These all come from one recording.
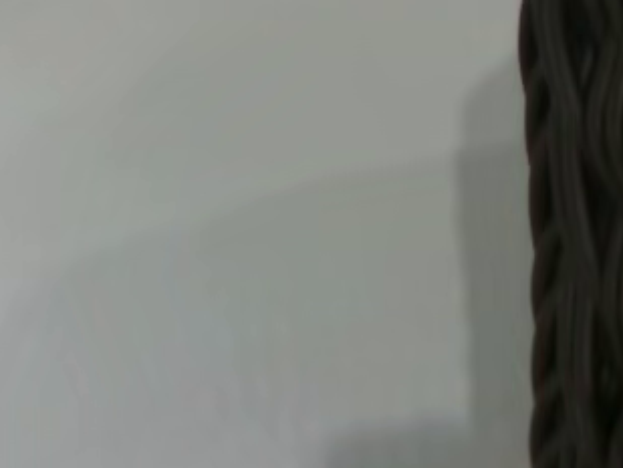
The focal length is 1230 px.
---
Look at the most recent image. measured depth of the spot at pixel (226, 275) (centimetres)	32.3
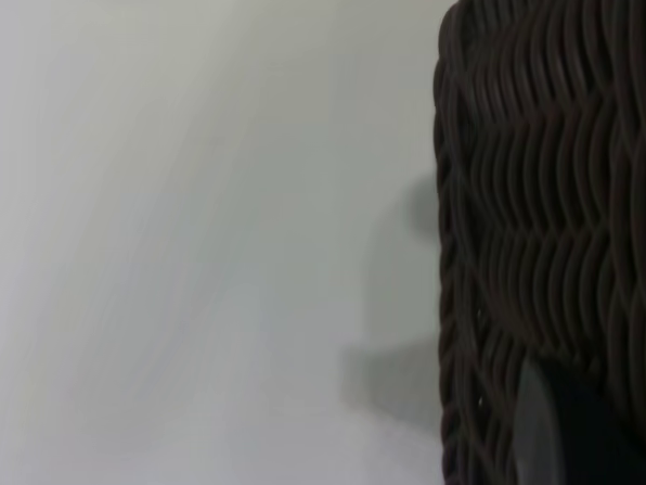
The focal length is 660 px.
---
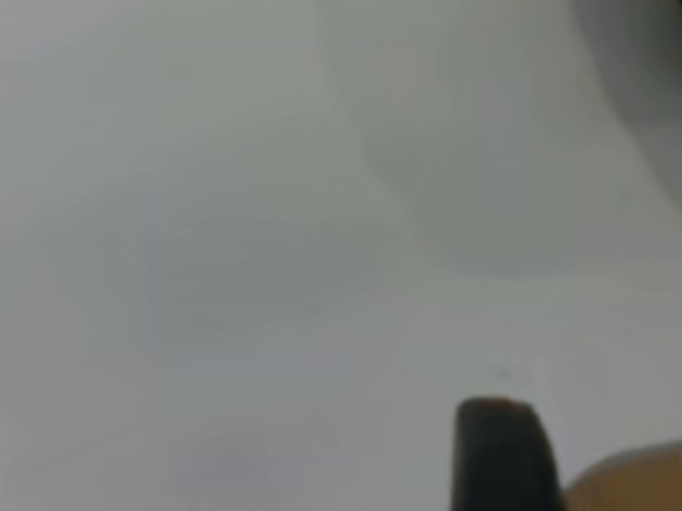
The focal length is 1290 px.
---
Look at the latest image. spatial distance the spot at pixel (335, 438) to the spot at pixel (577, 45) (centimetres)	19.7
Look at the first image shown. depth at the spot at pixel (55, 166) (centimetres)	34.1
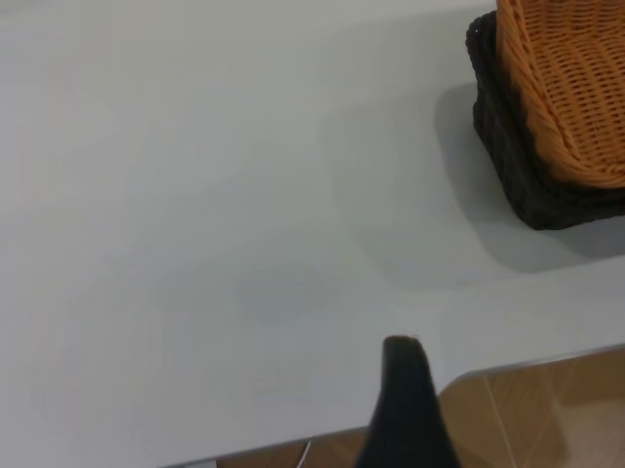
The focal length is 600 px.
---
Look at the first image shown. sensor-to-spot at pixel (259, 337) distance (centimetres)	31.7
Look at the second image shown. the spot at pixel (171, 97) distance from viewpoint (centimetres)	31.4
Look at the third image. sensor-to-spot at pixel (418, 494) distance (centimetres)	48.0
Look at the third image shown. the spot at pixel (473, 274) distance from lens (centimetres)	51.1
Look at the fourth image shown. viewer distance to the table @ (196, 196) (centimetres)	54.4
